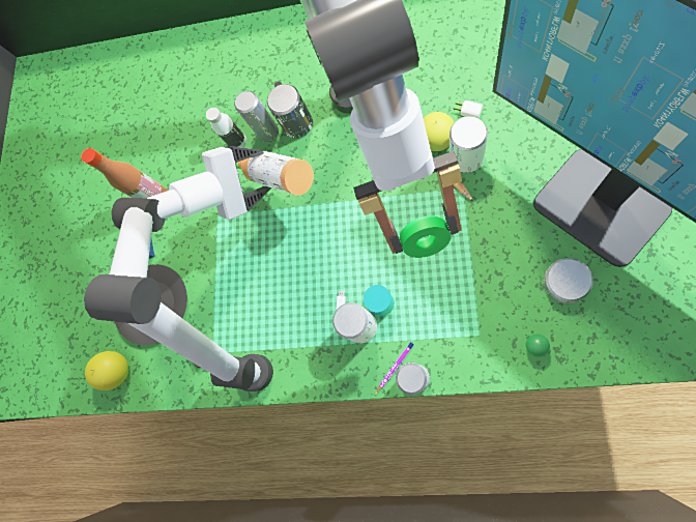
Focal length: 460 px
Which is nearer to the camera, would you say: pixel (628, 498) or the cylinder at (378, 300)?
cylinder at (378, 300)
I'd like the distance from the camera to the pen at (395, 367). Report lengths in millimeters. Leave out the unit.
910
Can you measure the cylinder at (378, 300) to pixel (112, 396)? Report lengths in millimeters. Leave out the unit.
630
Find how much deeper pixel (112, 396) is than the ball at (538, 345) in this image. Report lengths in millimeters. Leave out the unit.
202
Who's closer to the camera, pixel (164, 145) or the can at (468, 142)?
can at (468, 142)
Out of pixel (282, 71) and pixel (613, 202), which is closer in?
pixel (613, 202)
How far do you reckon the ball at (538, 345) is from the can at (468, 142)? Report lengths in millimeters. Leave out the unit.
405
